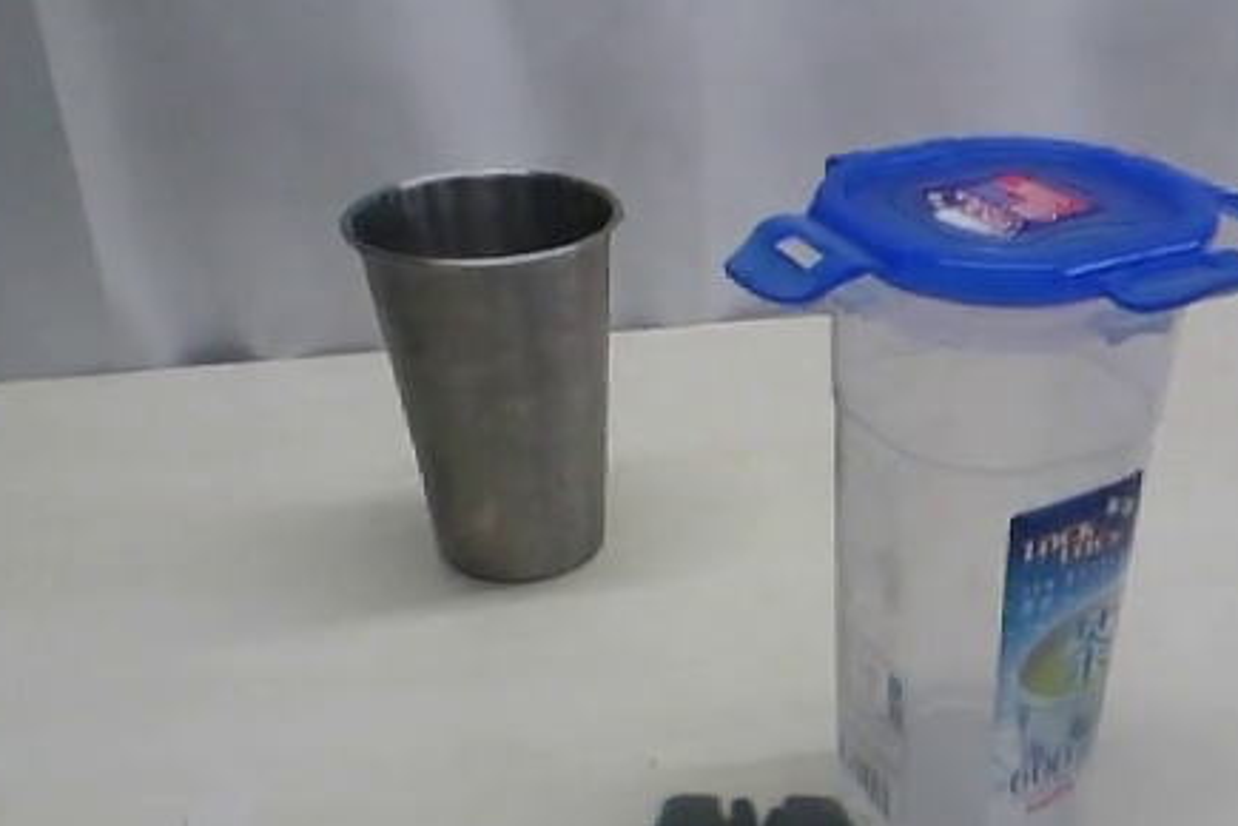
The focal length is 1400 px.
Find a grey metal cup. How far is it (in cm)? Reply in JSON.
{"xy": [485, 269], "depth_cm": 42.0}
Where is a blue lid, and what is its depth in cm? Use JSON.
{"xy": [966, 220], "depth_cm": 28.4}
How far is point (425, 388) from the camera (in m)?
0.452
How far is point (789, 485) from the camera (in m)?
0.556
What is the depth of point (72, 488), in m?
0.561
